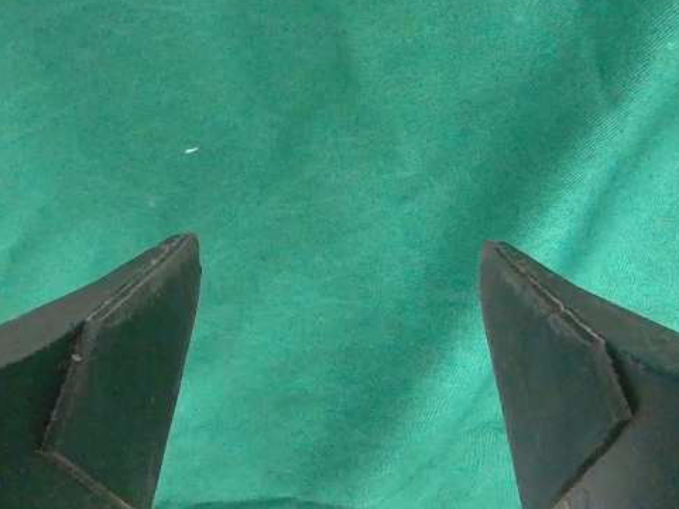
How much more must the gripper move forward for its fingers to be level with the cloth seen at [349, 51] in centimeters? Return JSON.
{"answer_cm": 5.7}
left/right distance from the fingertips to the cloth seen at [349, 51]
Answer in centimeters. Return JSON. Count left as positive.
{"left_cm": -0.3}
